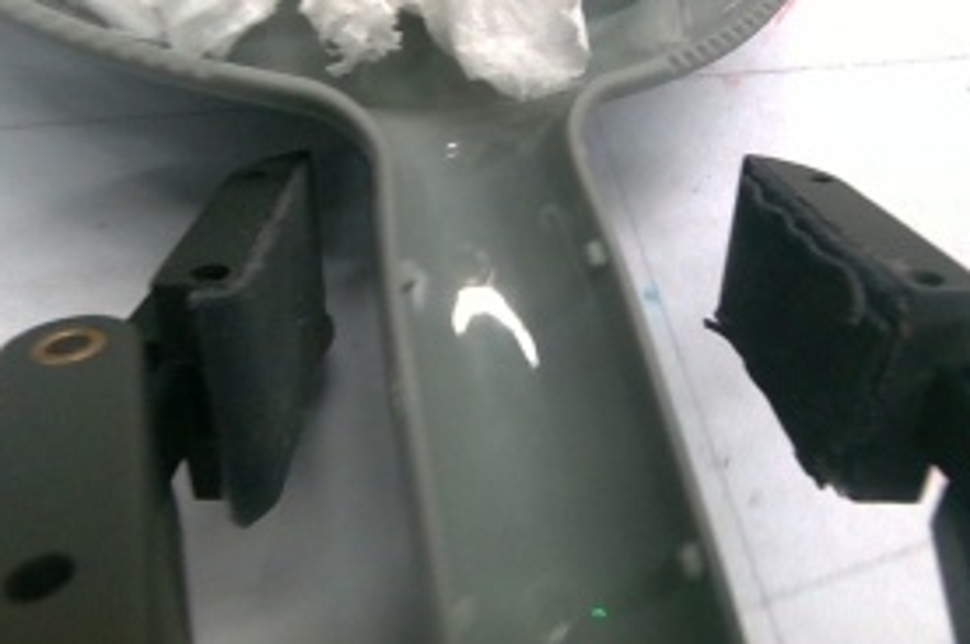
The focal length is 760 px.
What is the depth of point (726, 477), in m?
0.117
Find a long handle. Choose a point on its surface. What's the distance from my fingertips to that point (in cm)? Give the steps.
Where the fingertips would meet: at (513, 250), depth ≈ 10.8 cm
Long handle: at (586, 607), depth ≈ 7.9 cm
Forward = object depth - fingertip depth = 7.9 - 10.8 = -2.9 cm
Right of the fingertips ≈ 0.6 cm
Down from the fingertips ≈ 3.9 cm
Straight-line distance = sqrt(forward^2 + right^2 + down^2) = sqrt((-2.9)^2 + 0.6^2 + 3.9^2) = 4.9 cm
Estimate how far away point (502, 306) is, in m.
0.096
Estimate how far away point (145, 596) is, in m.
0.049
